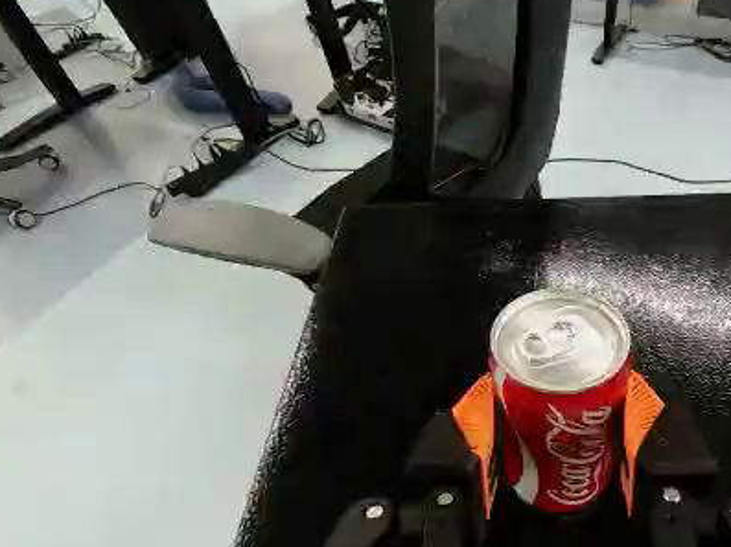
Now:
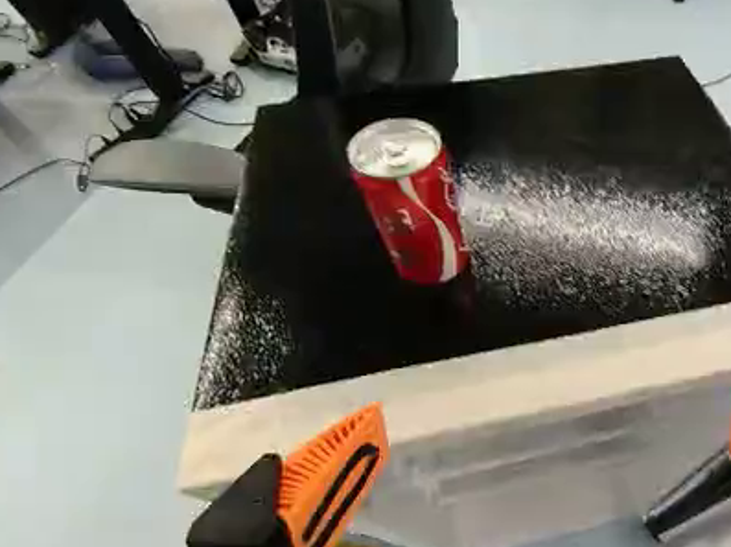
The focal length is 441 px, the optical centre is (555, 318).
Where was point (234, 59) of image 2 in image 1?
[321, 108]
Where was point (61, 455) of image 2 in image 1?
[68, 500]
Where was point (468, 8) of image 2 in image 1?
hidden
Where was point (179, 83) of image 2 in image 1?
[265, 125]
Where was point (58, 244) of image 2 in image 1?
[117, 267]
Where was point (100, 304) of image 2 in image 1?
[143, 337]
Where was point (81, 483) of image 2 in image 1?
[81, 536]
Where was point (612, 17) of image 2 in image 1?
[688, 100]
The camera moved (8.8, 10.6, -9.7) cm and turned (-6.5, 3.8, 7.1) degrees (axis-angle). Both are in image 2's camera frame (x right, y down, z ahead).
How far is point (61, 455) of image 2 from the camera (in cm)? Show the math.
In image 1: (68, 500)
Lens distortion: too large to triangulate
Estimated depth ≈ 101.4 cm
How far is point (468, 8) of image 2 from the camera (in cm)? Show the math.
In image 1: hidden, so can't triangulate
Estimated depth ≈ 232.2 cm
